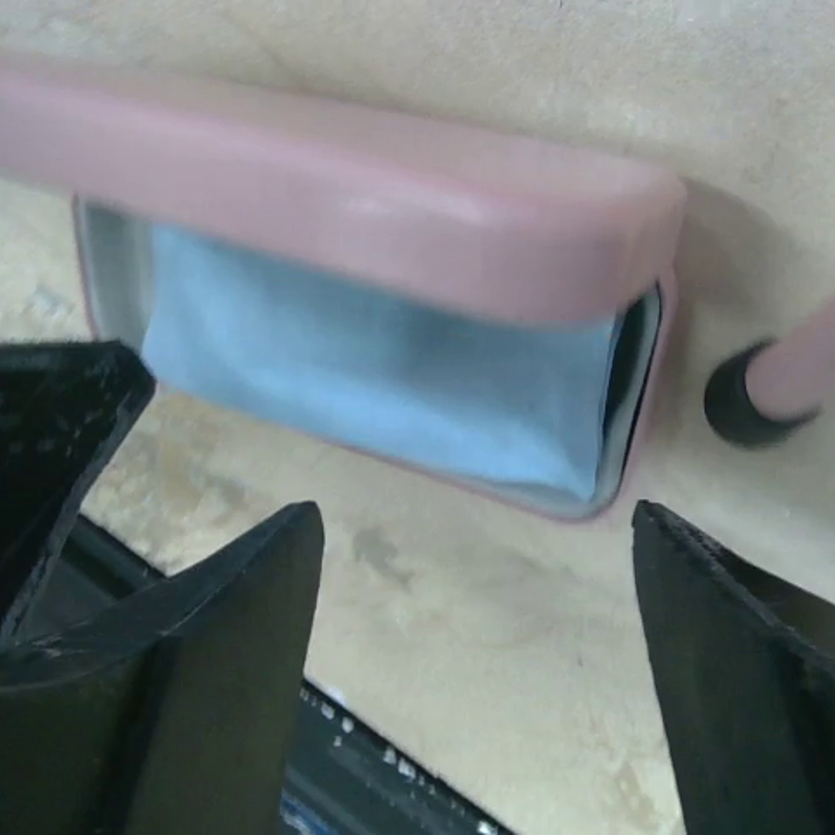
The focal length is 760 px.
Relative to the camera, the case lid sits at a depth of 3 inches.
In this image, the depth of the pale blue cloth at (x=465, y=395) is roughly 7 inches.
